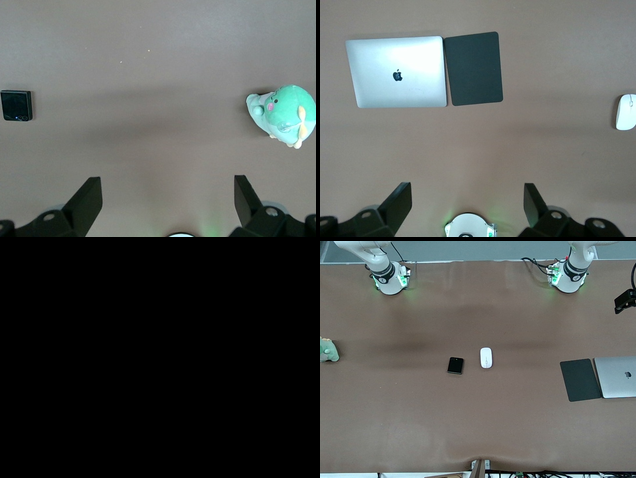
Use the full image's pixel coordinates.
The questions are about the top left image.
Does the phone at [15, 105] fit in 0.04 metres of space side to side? No.
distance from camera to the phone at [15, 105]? The camera sees the phone at [15, 105] at a depth of 607 millimetres.
